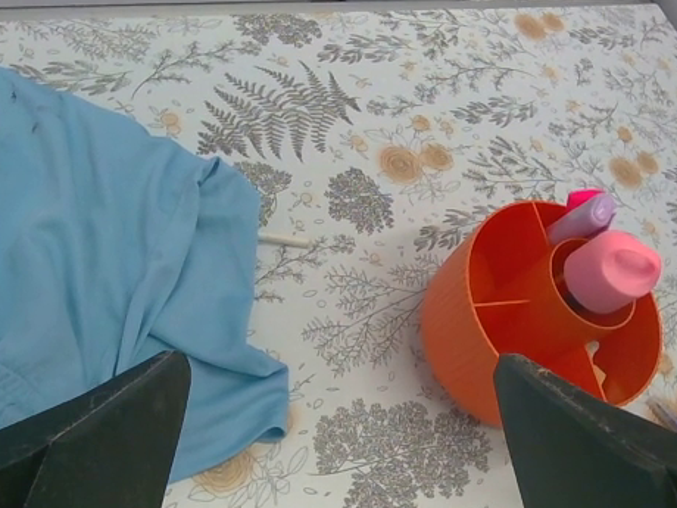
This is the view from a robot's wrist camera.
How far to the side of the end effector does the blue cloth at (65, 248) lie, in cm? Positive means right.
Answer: -17.1
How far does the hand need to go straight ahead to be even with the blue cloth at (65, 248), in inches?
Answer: 6.5
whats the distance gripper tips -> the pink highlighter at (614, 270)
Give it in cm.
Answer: 22.3
